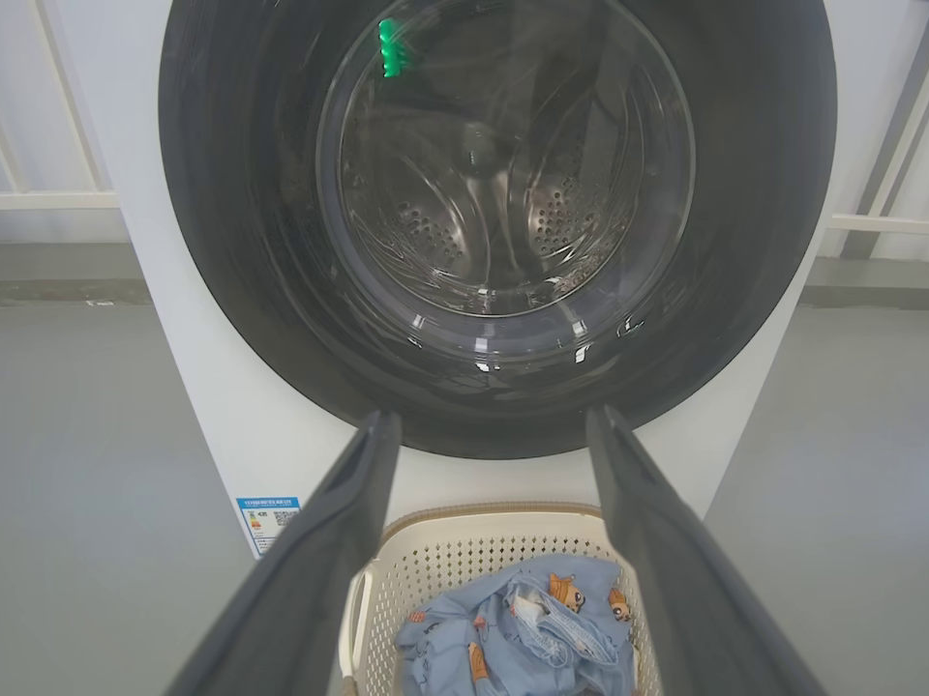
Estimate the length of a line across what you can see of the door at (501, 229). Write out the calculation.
Physical span ≈ 47.7 cm
Opposite edges: (181, 229), (814, 229)
Span in pixels = 814 - 181 = 633 px
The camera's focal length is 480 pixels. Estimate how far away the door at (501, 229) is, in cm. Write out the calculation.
Distance from the camera = focal length * physical span / span in pixels = 480 * 47.7 / 633 = 36.2 cm
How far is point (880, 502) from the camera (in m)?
0.735
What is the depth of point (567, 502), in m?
0.536
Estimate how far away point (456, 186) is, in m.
0.415
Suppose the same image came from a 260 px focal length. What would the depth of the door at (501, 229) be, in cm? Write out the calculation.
Distance from the camera = focal length * physical span / span in pixels = 260 * 47.7 / 633 = 19.6 cm
